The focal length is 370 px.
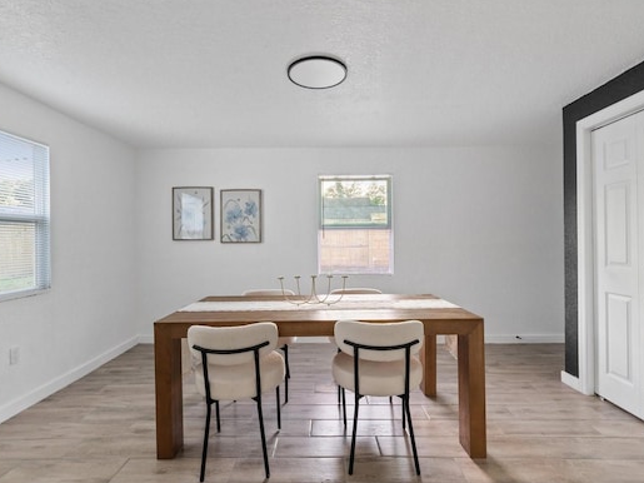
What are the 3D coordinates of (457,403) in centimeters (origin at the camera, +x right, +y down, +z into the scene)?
(109, 131, 303)

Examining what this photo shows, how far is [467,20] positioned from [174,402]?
2800 millimetres

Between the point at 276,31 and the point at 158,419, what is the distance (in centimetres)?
238

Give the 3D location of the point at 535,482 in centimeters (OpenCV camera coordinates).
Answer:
(116, 130, 202)

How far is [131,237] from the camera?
4734 mm

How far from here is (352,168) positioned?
4.78m

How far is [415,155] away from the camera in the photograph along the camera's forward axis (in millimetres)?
4774

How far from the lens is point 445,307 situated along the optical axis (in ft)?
8.81

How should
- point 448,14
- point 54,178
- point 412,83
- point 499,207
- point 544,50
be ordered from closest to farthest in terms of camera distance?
point 448,14, point 544,50, point 412,83, point 54,178, point 499,207

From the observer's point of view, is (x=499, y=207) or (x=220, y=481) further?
(x=499, y=207)

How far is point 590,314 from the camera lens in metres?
3.15

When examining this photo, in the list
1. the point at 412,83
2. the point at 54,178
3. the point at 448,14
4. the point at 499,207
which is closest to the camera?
the point at 448,14

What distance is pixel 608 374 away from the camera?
2989 mm

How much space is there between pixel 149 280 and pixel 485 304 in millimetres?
4332

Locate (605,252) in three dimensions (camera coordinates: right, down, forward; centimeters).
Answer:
(228, 8, 301)

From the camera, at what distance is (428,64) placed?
2517mm

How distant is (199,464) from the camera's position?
7.25 ft

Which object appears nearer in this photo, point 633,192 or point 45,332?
point 633,192

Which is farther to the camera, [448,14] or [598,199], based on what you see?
[598,199]

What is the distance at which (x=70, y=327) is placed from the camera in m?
3.55

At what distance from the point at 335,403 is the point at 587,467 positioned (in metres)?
1.66

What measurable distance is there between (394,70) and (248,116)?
155 cm

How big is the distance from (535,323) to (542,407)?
212 cm
